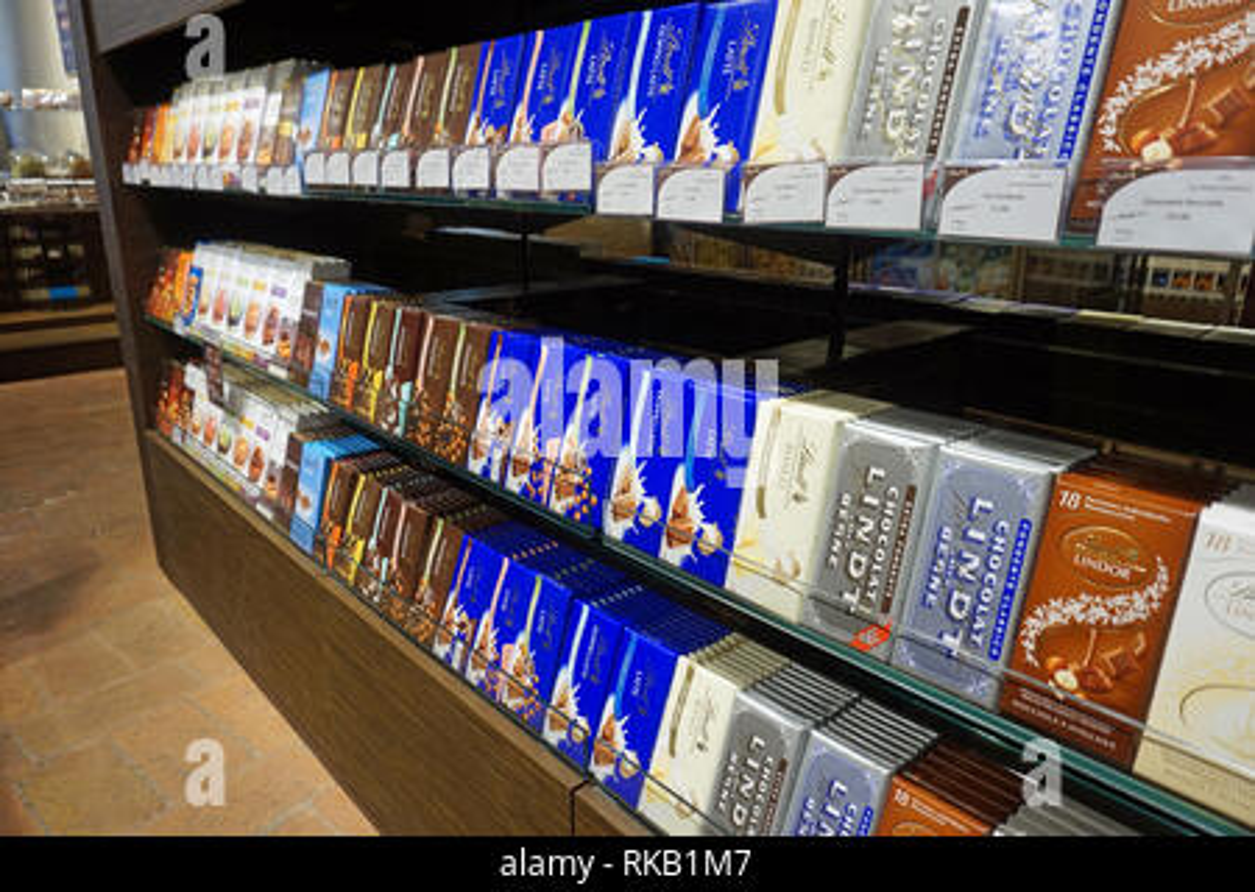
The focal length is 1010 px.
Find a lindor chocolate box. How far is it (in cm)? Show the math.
Position in the image: (1100, 609)
Edge pixels: (1069, 742), (1133, 472)
Apparent span = √((1133 - 1069)² + (742 - 472)²) = 277 px
Actual span ≈ 15.9 cm
Depth = focal length · actual span / apparent span = 1010 · 15.9 / 277 = 58.0 cm
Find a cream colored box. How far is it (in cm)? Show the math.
Position in the image: (790, 497)
Edge pixels: (762, 606), (818, 391)
Apparent span = √((818 - 762)² + (606 - 391)²) = 222 px
Actual span ≈ 15.5 cm
Depth = focal length · actual span / apparent span = 1010 · 15.5 / 222 = 70.5 cm
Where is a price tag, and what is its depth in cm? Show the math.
Position in the image: (1002, 202)
Edge pixels: (944, 204), (1061, 202)
Apparent span = √((1061 - 944)² + (204 - 202)²) = 117 px
Actual span ≈ 6.3 cm
Depth = focal length · actual span / apparent span = 1010 · 6.3 / 117 = 54.4 cm
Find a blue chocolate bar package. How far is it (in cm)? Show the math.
Position in the image: (709, 480)
Edge pixels: (695, 575), (723, 383)
Apparent span = √((723 - 695)² + (575 - 383)²) = 194 px
Actual span ≈ 14.5 cm
Depth = focal length · actual span / apparent span = 1010 · 14.5 / 194 = 75.5 cm
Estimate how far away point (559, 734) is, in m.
0.87
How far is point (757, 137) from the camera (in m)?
0.69
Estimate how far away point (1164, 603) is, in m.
0.56
